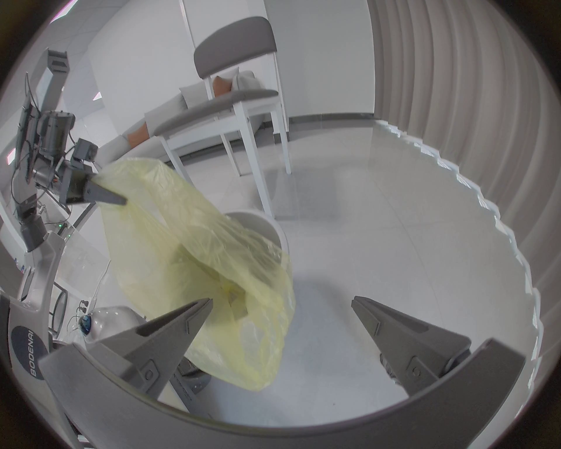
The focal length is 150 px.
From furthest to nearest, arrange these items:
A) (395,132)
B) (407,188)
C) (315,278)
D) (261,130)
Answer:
(261,130) > (395,132) > (407,188) > (315,278)

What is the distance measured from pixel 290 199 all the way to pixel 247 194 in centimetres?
23.6

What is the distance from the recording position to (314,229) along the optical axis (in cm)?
53.3

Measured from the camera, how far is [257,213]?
266 mm

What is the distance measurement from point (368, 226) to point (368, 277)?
0.198 meters

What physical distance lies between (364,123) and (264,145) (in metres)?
1.261

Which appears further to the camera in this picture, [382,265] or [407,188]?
[407,188]

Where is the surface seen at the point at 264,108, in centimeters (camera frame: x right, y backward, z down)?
(-7.4, -57.1, -52.3)

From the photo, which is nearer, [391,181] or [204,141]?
[391,181]

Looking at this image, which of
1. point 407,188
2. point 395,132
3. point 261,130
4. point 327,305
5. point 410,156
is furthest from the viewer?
point 261,130

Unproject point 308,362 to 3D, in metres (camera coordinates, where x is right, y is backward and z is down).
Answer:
(0.063, -0.271, 0.317)

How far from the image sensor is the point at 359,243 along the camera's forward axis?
46.1 centimetres

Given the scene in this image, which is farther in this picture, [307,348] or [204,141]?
[204,141]

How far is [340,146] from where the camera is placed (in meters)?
1.007

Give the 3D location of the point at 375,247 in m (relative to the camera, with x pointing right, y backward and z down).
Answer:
(0.307, -0.437, 0.073)

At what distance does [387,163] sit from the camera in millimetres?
772

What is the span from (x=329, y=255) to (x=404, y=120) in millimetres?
1584

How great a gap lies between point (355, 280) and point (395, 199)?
0.440 metres

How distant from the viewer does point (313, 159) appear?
0.910 metres

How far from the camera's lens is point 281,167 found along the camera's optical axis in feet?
2.970

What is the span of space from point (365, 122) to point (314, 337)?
6.917 ft

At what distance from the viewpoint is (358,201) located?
0.589 m

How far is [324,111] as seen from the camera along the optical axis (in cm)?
154.8
